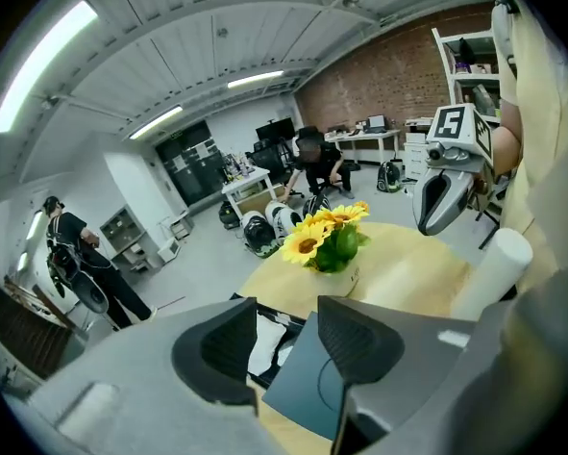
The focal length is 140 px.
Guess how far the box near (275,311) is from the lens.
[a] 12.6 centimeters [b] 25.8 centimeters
b
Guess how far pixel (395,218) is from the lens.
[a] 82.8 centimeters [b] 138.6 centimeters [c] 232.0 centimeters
b
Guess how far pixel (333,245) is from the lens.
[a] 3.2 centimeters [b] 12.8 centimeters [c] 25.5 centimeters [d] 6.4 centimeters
c
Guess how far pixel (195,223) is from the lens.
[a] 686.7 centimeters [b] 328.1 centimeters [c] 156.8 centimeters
b
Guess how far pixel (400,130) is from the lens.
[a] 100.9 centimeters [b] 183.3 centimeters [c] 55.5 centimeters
b
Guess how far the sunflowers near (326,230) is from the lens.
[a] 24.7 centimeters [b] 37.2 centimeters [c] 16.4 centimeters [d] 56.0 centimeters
a
